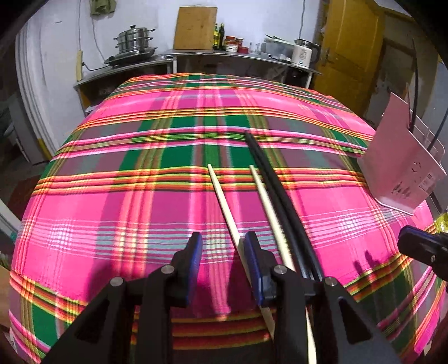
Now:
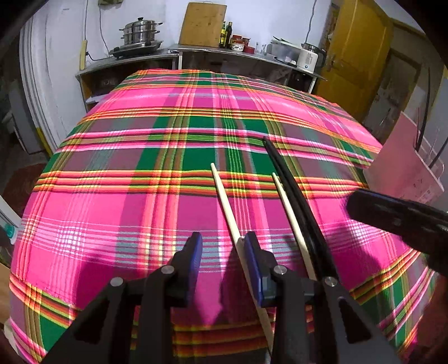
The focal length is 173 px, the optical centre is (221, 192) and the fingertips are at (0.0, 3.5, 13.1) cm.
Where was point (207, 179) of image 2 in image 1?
[183, 175]
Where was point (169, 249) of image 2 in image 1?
[141, 241]
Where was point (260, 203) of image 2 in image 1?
[235, 196]
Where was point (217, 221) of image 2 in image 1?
[189, 214]
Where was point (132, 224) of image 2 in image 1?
[110, 219]
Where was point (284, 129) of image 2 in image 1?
[268, 122]
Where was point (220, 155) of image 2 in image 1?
[197, 151]
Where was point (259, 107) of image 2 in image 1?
[243, 103]
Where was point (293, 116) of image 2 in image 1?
[279, 109]
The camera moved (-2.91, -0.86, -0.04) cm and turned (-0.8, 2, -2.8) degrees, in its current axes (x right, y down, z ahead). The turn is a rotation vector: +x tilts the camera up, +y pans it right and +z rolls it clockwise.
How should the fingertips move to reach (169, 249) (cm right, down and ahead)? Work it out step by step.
Match in image 1: (141, 241)
Lens distortion: too large to triangulate
Depth by eye ≈ 11.7 cm
Right of the camera ≈ -3.8 cm
Down from the camera ≈ 4.1 cm
Offset = (right, down, depth) − fingertips = (-3.8, 4.1, 11.7) − (0.0, 3.5, 13.1) = (-3.8, 0.6, -1.4) cm
Between the fingers? maybe
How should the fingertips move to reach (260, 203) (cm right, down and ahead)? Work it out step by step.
Match in image 1: (235, 196)
Lens distortion: small
With the camera's turn undone = (235, 196) rotated by (0.8, -2, 2.8) degrees = (229, 194)
Parallax in x = 229 − 260 = -31 px
Pixels from centre = 229 − 221 = 8 px
Depth = (focal length × move right − pixels from centre × move ahead) ÷ parallax = (173 × (-2.91) − 8 × (-0.04)) ÷ (-31) = (-503.43 − (-0.32)) ÷ (-31) = -503.11 ÷ (-31) = 16.2 cm
Right of the camera ≈ 3.8 cm
Down from the camera ≈ 1.1 cm
Offset = (right, down, depth) − fingertips = (3.8, 1.1, 16.2) − (0.0, 3.5, 13.1) = (3.8, -2.4, 3.1) cm
Between the fingers? no
